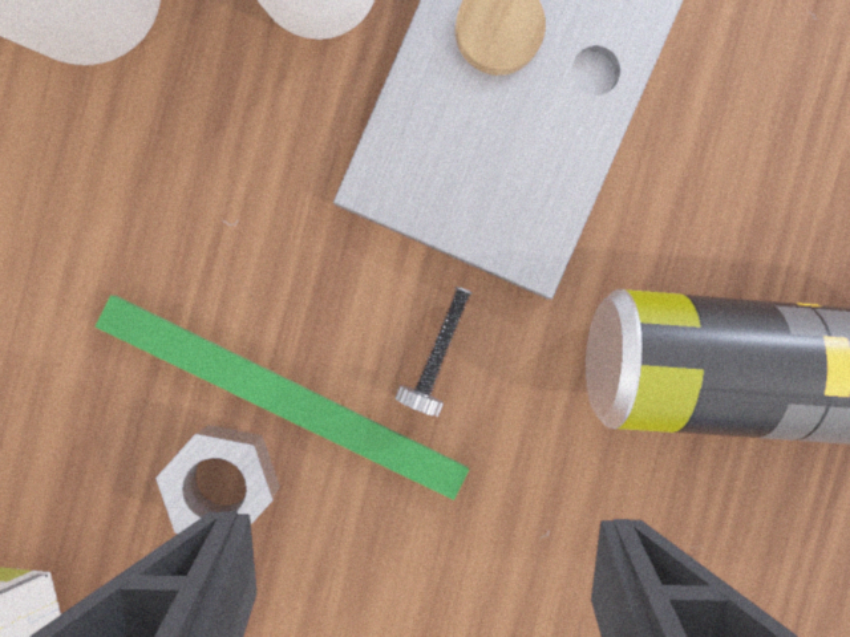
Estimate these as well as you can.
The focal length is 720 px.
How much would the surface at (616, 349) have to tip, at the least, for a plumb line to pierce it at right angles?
approximately 89 degrees
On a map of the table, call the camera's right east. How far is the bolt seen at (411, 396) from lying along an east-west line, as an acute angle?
approximately 68 degrees
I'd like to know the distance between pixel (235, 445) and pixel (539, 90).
approximately 18 centimeters
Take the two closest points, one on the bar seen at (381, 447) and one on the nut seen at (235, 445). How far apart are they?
approximately 1 centimeter
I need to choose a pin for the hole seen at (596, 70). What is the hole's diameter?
approximately 2 centimeters
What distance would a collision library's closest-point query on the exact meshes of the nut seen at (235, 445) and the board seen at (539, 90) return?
approximately 10 centimeters
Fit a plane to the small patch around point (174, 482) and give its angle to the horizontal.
approximately 1 degree
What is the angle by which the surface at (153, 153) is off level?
approximately 0 degrees
